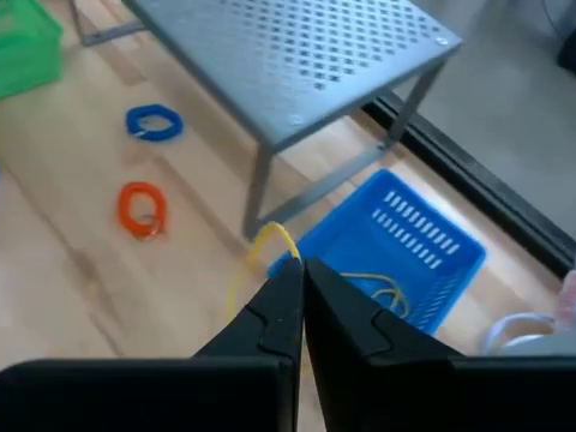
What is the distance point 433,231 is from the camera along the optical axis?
0.346m

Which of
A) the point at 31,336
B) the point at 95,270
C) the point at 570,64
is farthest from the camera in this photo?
the point at 570,64

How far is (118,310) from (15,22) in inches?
13.92

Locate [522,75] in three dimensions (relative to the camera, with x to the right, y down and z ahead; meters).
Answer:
(1.305, -0.786, 2.207)

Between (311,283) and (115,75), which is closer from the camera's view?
(311,283)

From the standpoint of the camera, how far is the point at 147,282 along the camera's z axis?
314mm

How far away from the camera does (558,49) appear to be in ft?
7.956

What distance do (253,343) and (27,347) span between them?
0.288 meters

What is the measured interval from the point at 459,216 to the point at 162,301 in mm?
306

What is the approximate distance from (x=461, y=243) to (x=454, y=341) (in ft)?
0.281

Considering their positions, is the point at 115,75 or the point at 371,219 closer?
the point at 371,219

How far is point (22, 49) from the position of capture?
35.2 centimetres

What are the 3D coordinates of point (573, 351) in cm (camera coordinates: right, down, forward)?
(17.6, 8.4, 24.7)

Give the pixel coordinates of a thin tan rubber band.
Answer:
(274,235)

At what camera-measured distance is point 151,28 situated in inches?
10.98

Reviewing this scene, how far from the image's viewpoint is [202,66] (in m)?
0.258

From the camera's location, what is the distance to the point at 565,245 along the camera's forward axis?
0.400 meters

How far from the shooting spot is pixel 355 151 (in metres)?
0.434
